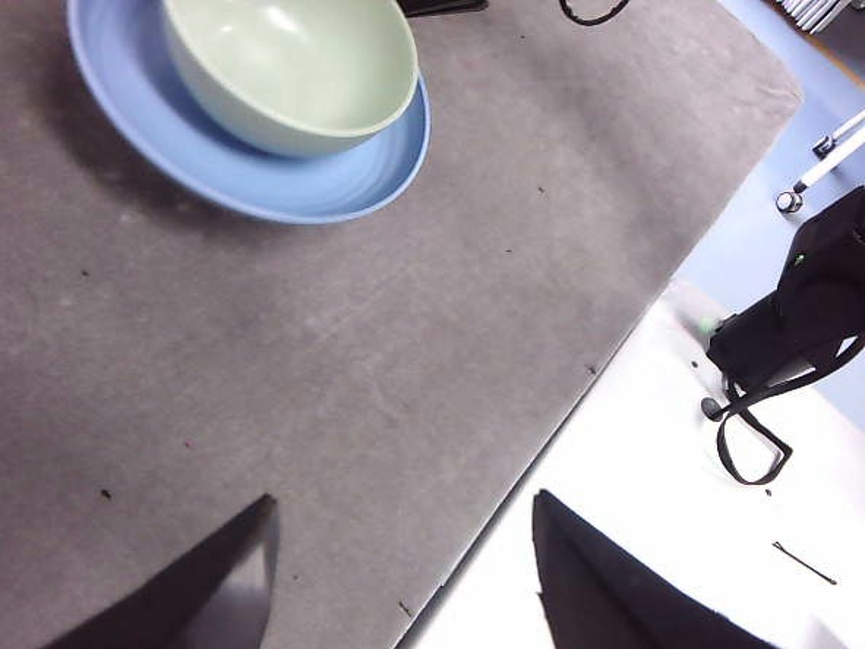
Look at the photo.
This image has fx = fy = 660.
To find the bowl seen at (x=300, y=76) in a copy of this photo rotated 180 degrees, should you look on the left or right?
right
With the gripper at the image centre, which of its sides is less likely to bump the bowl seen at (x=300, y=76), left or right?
right
